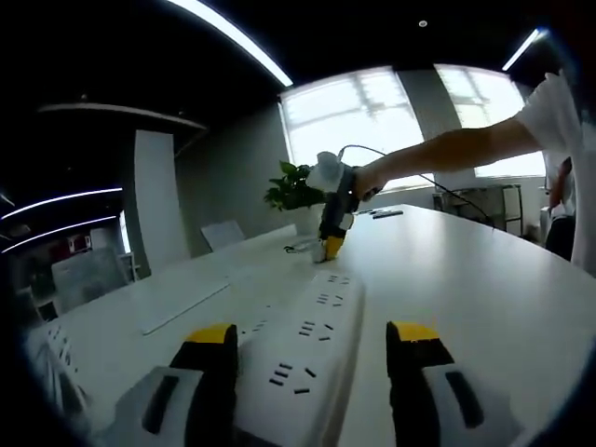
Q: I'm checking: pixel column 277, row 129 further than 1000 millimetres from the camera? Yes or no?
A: yes
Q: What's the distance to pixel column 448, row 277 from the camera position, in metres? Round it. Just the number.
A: 0.19
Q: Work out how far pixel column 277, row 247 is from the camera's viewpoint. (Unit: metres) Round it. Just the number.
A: 0.72
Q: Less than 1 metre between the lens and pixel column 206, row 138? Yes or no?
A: no
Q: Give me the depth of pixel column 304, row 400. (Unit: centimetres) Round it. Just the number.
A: 7
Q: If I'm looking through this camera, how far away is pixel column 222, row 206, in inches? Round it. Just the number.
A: 111
